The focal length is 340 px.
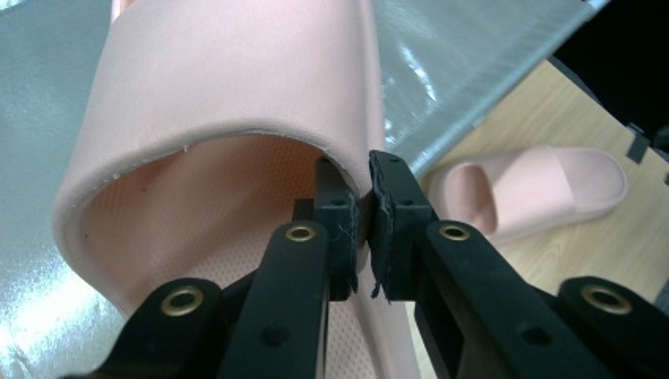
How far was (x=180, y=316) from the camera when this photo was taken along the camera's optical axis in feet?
0.187

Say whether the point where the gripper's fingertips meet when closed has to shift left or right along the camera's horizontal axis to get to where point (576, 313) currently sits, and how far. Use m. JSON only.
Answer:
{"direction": "right", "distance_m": 0.037}

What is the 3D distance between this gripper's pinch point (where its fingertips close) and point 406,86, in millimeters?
141

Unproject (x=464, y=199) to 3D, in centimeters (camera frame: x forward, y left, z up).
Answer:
(38.2, -14.5, -1.1)

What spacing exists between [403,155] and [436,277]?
141 millimetres

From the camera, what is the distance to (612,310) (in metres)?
0.058

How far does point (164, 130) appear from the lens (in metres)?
0.086

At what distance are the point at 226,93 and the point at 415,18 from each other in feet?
0.681

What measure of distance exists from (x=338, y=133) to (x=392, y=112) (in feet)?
0.427

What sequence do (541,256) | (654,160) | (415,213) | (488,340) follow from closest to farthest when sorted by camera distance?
(488,340), (415,213), (541,256), (654,160)

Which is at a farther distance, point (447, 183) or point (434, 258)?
point (447, 183)

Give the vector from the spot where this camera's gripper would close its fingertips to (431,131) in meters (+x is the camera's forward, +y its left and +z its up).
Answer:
(0.105, -0.055, 0.031)

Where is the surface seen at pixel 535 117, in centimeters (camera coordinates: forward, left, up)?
(46.3, -27.3, 9.8)

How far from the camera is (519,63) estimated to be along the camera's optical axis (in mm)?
235

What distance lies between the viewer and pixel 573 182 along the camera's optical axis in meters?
0.401

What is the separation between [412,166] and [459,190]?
20.4cm

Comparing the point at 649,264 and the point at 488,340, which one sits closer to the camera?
the point at 488,340

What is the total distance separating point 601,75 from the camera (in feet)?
1.760

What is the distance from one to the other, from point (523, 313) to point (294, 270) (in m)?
0.040

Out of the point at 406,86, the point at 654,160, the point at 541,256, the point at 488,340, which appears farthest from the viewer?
the point at 654,160

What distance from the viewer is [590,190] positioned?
39.9 cm

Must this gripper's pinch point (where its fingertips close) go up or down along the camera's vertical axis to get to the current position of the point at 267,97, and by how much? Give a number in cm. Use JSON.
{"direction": "up", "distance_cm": 2.0}

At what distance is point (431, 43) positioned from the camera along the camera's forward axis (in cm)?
24.1

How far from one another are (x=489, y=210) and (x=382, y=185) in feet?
1.028

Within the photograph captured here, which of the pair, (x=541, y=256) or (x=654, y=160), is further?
(x=654, y=160)

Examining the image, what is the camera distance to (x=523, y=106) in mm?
466

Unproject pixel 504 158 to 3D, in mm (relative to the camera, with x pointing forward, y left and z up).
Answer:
(371, -184, 34)
